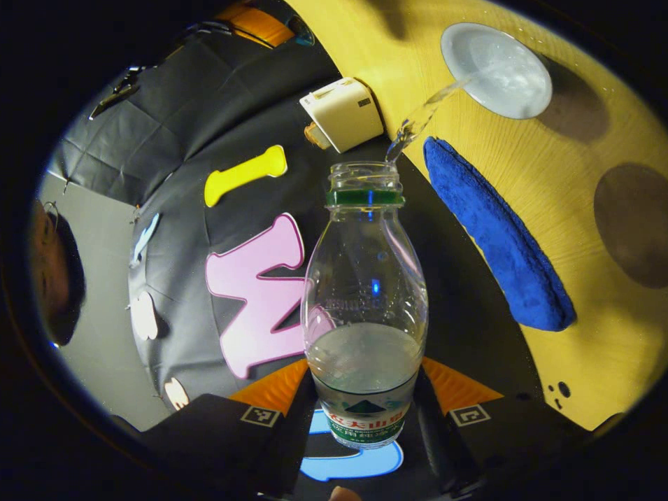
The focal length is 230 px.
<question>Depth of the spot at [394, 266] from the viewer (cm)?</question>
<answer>~8.8 cm</answer>
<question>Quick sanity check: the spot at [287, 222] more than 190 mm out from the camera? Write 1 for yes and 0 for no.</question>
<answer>1</answer>
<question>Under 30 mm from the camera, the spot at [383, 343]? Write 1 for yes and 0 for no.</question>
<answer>0</answer>
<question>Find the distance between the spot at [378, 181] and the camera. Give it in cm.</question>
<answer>~9.0 cm</answer>
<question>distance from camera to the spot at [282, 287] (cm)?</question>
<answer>~42.3 cm</answer>
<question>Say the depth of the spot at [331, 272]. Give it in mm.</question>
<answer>~92 mm</answer>
